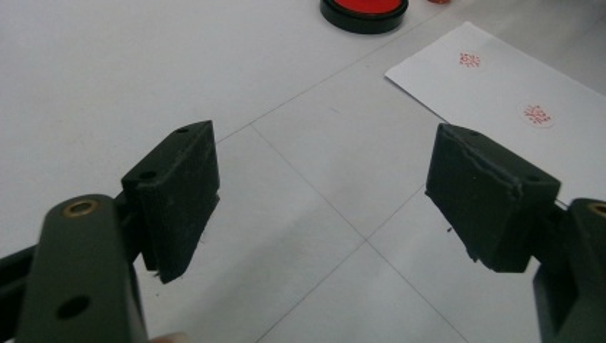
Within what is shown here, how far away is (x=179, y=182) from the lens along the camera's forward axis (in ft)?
0.260

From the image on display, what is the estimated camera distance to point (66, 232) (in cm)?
6.2

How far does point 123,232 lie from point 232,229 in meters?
0.077

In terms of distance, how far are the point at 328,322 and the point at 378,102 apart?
0.434 ft

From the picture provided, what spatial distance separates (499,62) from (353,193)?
16.3 cm

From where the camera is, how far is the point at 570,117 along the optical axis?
0.653 feet

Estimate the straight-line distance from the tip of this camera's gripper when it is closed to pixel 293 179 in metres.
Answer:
0.056

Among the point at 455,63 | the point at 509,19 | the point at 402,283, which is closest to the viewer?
the point at 402,283

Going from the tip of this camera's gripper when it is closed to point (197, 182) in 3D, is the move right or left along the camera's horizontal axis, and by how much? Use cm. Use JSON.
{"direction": "left", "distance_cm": 3.5}

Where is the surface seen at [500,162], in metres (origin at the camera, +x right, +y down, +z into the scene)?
(0.051, -0.002, 0.079)

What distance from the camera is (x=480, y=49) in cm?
23.3

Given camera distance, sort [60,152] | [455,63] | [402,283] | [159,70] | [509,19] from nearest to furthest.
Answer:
[402,283]
[60,152]
[159,70]
[455,63]
[509,19]

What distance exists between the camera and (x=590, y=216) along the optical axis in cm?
6.6

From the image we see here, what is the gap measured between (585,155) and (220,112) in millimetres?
218

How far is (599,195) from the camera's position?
0.168 metres

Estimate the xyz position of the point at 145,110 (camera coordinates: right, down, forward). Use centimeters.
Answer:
(-9.2, -3.6, 18.1)

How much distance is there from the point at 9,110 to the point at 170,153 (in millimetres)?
162

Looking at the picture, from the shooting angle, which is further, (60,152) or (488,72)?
(488,72)

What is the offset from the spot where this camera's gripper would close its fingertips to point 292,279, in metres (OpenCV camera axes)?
(-0.009, 0.051, 0.027)

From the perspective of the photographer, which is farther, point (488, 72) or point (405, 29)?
point (405, 29)

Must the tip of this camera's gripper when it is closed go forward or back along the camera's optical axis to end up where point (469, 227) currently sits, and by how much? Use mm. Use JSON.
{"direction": "back", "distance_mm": 19}

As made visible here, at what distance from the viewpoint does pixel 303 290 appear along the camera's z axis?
133mm

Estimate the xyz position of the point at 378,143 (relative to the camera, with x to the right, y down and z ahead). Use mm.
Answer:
(43, -16, 178)

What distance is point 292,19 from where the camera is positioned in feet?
0.782

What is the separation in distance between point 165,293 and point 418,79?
0.194 m

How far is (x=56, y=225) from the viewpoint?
0.211 feet

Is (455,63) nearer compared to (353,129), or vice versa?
(353,129)
